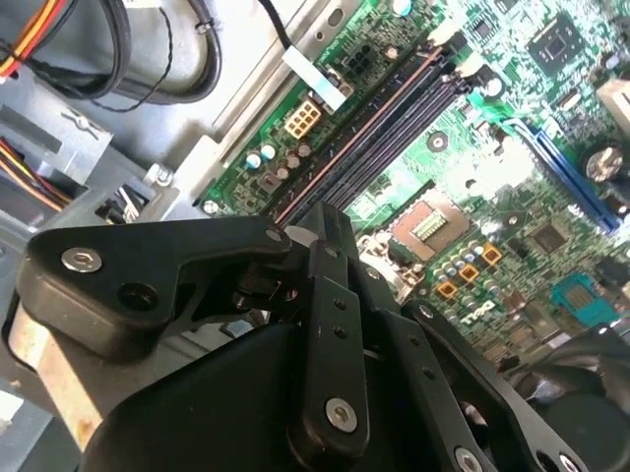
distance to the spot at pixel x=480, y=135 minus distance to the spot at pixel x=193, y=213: -34 mm
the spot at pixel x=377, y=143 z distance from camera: 213 mm
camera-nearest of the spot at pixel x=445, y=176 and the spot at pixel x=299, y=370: The spot at pixel x=299, y=370
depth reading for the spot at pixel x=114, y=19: 169 mm
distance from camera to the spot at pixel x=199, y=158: 227 mm
